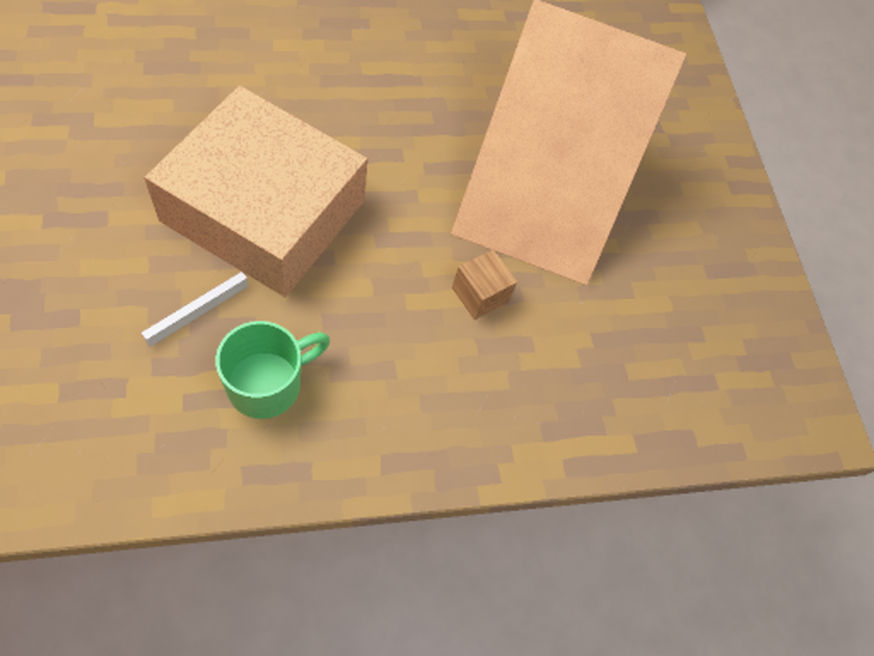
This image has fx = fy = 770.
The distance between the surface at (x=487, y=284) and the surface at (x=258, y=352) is 24.4 centimeters.
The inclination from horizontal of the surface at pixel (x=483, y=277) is 0 degrees.
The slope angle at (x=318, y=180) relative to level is 0 degrees.
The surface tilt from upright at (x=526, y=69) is 43 degrees.
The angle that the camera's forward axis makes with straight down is 28 degrees.
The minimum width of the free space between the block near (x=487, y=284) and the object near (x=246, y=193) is 14.0 centimeters.
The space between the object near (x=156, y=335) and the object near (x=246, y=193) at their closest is 0.8 centimeters.
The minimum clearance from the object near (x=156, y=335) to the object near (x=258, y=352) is 6.4 centimeters.
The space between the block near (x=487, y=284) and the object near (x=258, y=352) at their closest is 15.5 centimeters.
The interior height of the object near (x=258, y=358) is 6.2 centimeters.
